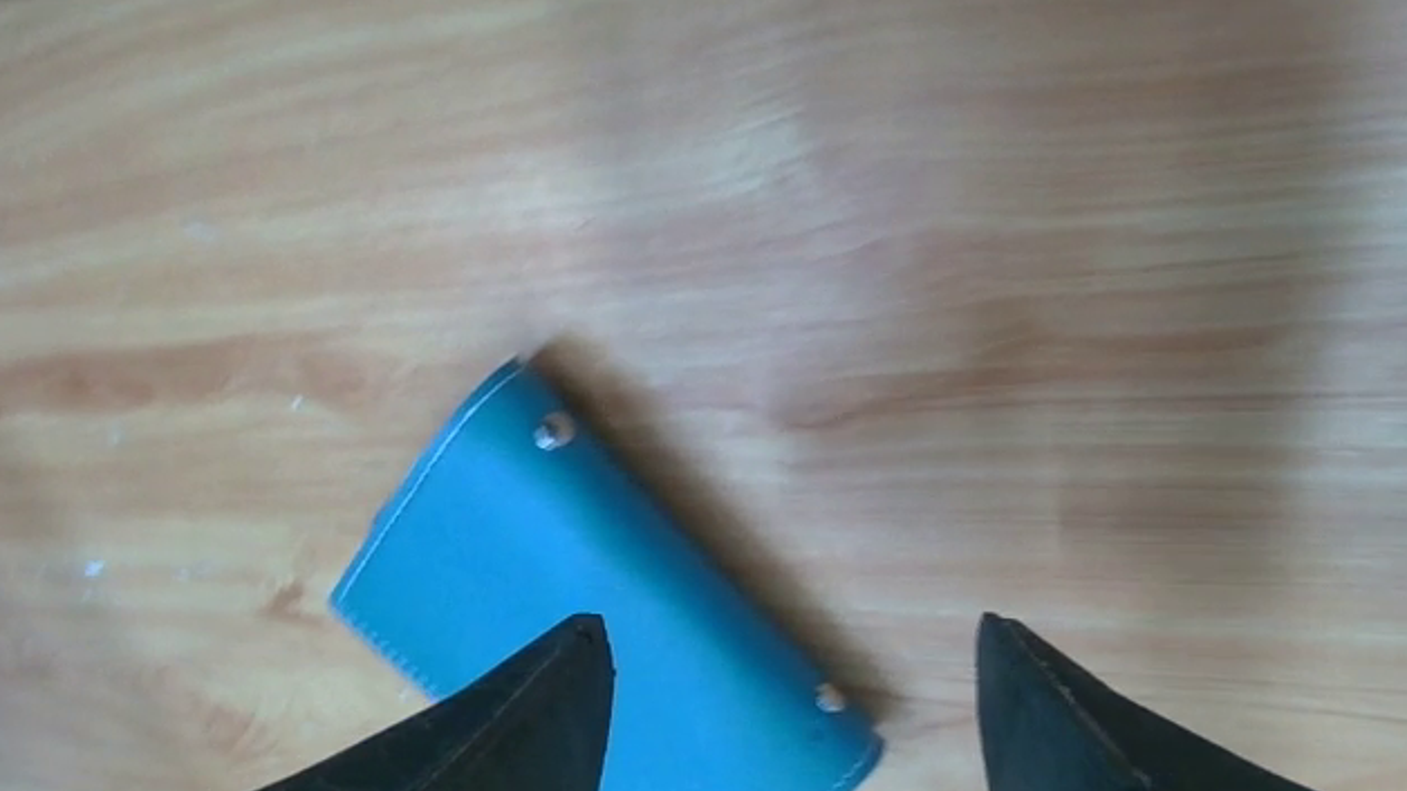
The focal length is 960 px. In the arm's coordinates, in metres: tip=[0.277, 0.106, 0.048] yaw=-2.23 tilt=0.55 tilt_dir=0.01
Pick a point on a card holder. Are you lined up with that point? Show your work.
Card holder: at (520, 541)
Spot straight below the gripper: (833, 532)
Error right in the image ≈ -0.058 m
Error up in the image ≈ -0.003 m
Image right, in the arm's axes = (cos(yaw), sin(yaw)) = (cos(-2.23), sin(-2.23)) = (-0.612, -0.790)
Image up, in the arm's axes = (-sin(yaw), cos(yaw)) = (0.790, -0.612)
Move = error right * image right + error up * image up = -0.058 * (-0.612, -0.790) + (-0.003) * (0.790, -0.612) = (0.033, 0.048) m
Goal = tip + move = (0.277, 0.106) + (0.033, 0.048) = (0.310, 0.154) m
Distance to move = sqrt(0.033^2 + 0.048^2) = 0.058 m
Lined up (within 0.02 m)? 0.058 >= 0.02, so no
